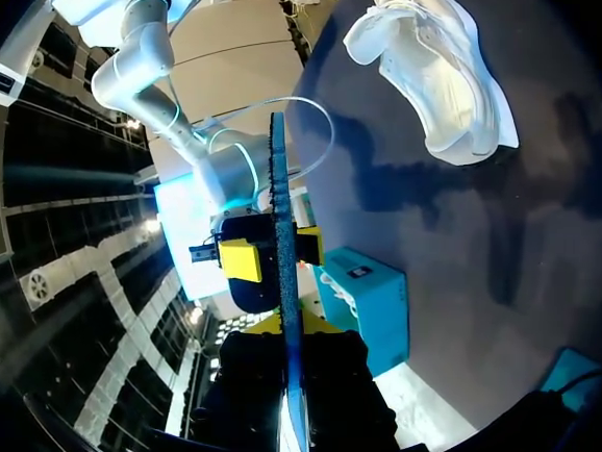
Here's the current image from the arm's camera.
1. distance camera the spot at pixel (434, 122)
~0.6ft.
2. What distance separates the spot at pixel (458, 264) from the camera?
~1.0ft.
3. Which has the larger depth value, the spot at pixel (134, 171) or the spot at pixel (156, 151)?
The spot at pixel (134, 171).
